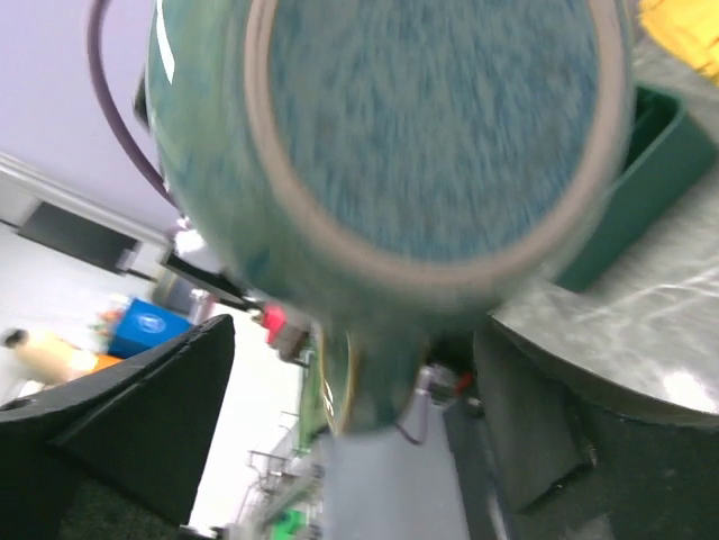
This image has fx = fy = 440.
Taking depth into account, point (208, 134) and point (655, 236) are 53.0cm apart.
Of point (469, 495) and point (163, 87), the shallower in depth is point (163, 87).
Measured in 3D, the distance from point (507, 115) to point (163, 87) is 6.2cm.
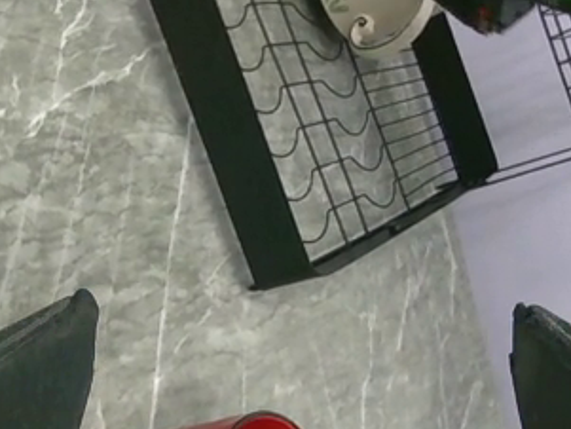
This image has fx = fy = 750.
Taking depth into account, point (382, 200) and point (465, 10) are 22.4cm apart.
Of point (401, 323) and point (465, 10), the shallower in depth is point (465, 10).
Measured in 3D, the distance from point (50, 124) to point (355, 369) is 31.6cm.
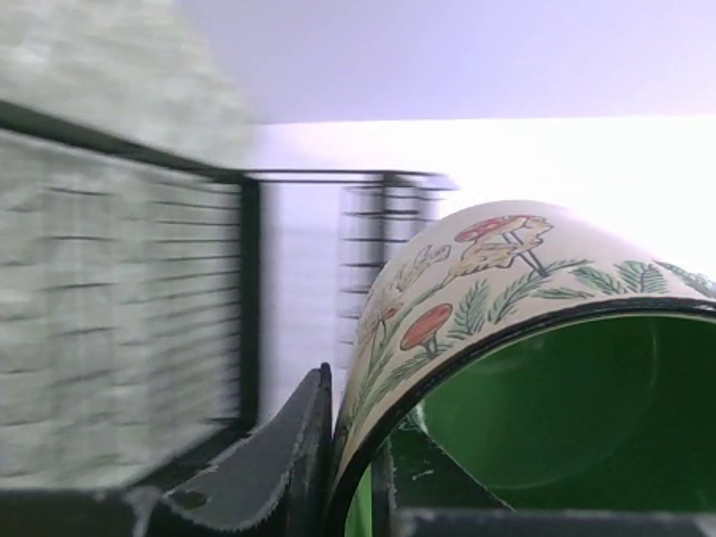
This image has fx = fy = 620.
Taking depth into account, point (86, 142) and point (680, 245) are 62.9cm apart.
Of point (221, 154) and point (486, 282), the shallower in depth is point (486, 282).
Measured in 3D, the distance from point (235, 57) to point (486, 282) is 68.4cm.
